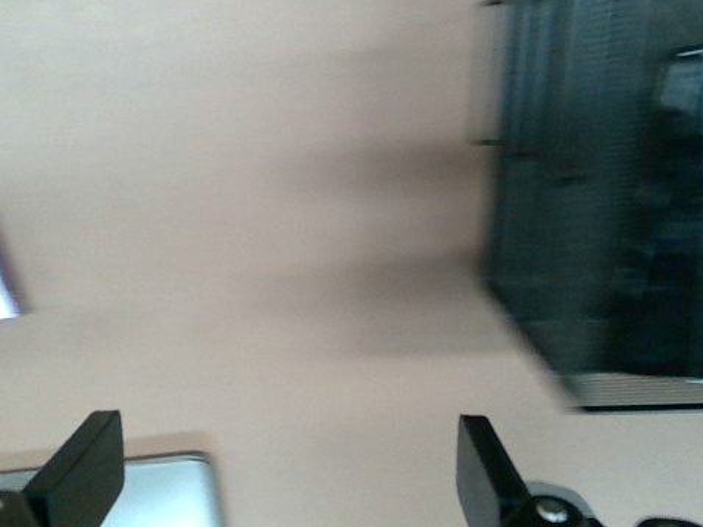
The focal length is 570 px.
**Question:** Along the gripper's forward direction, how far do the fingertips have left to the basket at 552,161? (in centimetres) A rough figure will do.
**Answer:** about 13 centimetres

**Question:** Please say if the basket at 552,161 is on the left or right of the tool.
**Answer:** right

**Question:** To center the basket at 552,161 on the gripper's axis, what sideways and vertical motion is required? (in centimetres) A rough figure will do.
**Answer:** right: 12 centimetres, up: 8 centimetres

